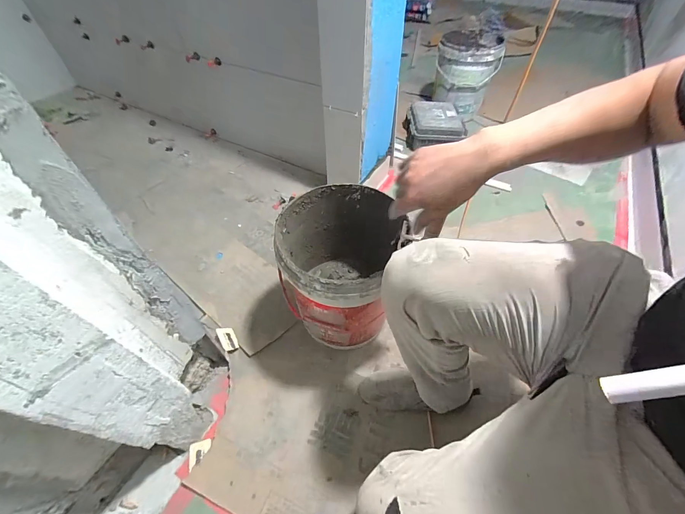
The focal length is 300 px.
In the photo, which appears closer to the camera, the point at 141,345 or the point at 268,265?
the point at 141,345

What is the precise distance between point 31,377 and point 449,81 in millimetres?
1949

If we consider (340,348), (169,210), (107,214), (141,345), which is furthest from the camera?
(169,210)

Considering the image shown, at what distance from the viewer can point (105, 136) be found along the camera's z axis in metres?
1.57

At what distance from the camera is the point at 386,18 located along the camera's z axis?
0.88 m

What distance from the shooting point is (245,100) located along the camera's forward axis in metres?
1.35

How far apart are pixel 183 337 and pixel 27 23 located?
7.961 feet

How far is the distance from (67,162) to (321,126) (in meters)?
0.99

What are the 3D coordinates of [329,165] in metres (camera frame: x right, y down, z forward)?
(-0.059, -0.414, 1.361)

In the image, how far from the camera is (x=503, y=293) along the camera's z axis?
395 millimetres

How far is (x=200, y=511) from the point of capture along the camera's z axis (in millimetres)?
642

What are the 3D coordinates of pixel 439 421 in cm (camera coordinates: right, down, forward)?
(24.1, 40.9, 74.3)

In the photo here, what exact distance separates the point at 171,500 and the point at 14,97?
0.78 meters

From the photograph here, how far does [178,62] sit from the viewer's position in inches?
55.69

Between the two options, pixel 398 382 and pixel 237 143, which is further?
pixel 237 143

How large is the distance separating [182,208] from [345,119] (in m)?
0.77

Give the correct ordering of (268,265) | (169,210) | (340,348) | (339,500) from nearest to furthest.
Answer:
(339,500)
(340,348)
(268,265)
(169,210)

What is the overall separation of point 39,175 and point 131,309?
24.7 centimetres

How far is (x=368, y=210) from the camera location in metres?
0.81

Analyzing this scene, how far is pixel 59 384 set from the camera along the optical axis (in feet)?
1.27

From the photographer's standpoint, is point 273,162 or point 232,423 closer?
point 232,423

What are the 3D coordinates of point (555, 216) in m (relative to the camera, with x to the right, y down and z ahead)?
(0.893, -0.169, 1.258)

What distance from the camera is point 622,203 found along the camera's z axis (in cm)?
124.2
